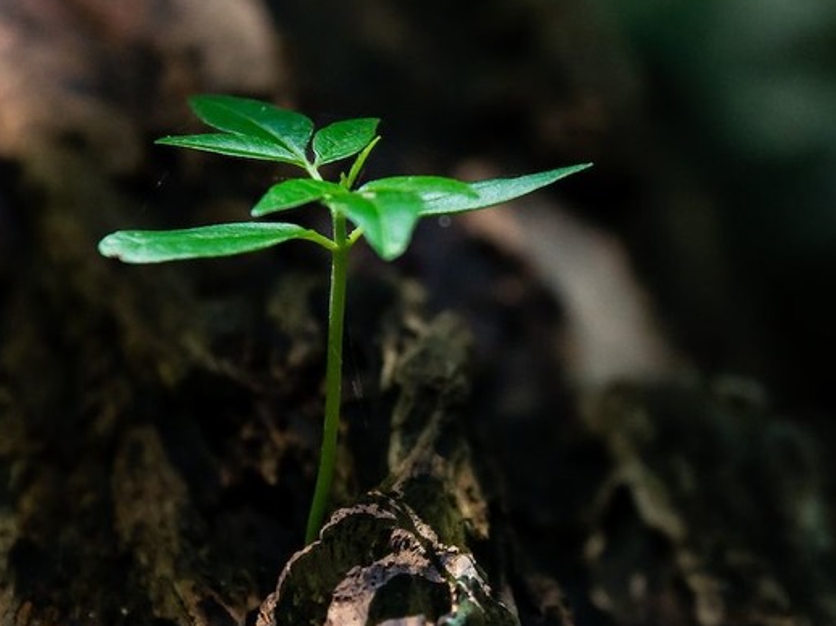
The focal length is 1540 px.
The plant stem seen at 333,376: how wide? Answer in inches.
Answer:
0.1
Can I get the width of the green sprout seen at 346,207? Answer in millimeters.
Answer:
54
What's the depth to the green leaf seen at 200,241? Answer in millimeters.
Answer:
189
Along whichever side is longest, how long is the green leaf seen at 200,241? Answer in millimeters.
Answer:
28
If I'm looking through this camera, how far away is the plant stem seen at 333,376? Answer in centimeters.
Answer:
20.9
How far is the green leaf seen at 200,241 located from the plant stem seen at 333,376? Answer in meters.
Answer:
0.031
